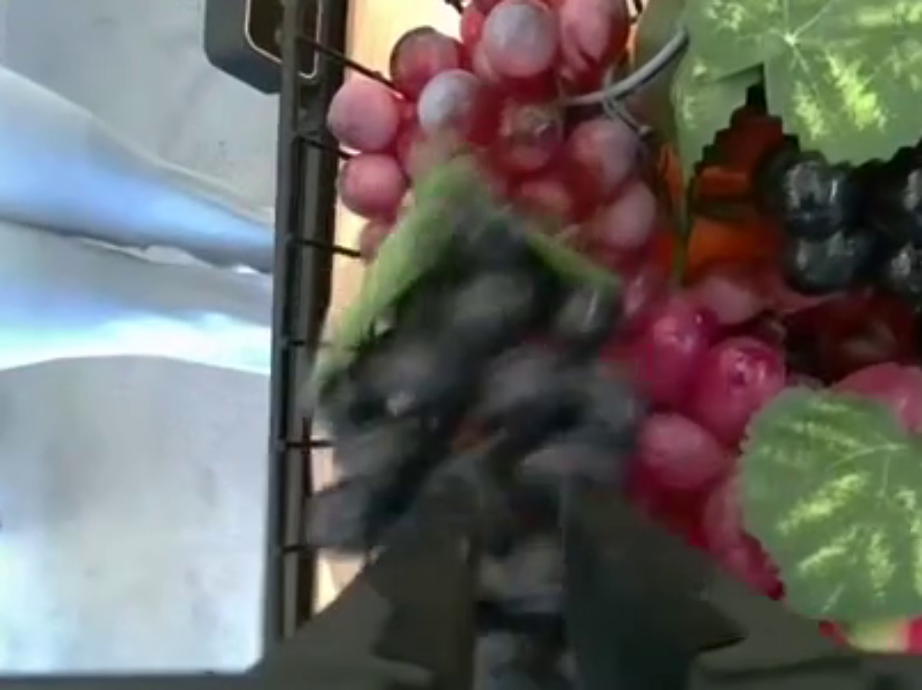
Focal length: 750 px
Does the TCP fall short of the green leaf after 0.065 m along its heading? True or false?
false
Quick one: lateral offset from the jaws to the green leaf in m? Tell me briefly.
Approximately 0.071 m to the right.
